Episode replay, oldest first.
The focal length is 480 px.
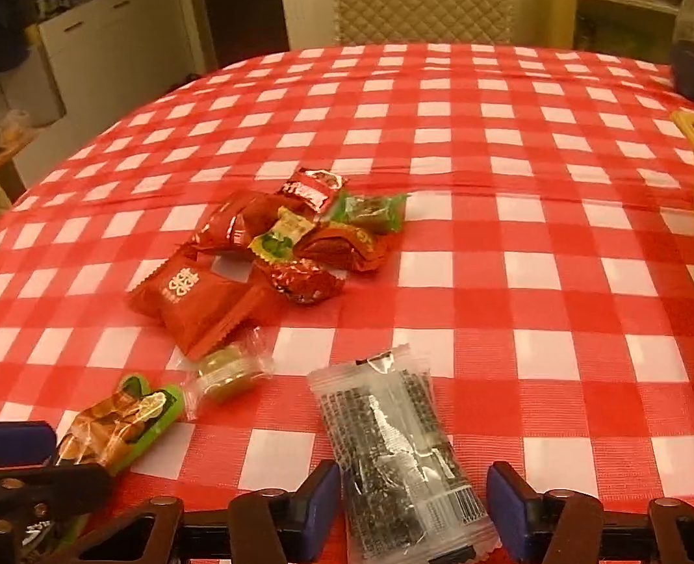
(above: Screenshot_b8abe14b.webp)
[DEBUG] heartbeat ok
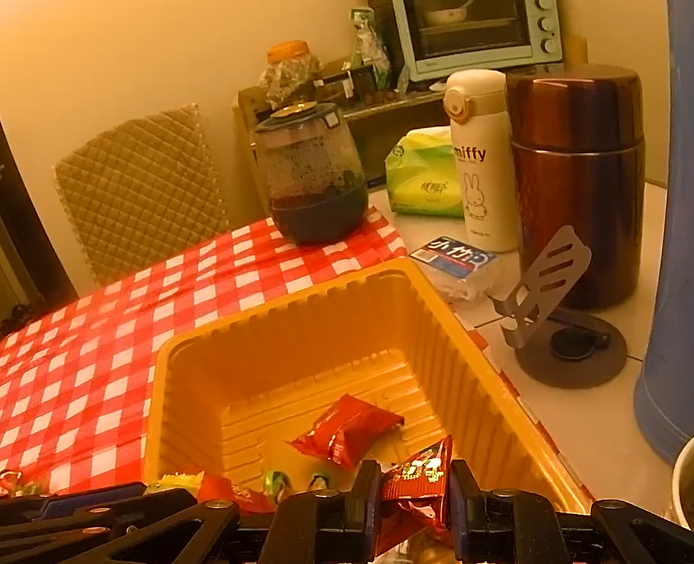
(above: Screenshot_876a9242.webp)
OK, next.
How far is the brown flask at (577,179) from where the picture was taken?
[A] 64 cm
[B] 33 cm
[B] 33 cm
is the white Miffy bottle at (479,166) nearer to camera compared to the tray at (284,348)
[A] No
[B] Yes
[A] No
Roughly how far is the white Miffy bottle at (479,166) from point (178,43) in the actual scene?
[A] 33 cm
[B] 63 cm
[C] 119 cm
[C] 119 cm
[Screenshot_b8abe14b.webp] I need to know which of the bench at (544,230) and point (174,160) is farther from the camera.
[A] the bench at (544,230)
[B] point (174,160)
[B] point (174,160)
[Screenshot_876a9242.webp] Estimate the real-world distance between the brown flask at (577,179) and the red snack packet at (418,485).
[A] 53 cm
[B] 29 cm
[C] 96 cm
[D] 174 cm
[B] 29 cm
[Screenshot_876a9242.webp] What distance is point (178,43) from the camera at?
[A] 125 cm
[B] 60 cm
[A] 125 cm
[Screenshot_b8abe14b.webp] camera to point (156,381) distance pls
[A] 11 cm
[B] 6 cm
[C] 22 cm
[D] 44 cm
[C] 22 cm
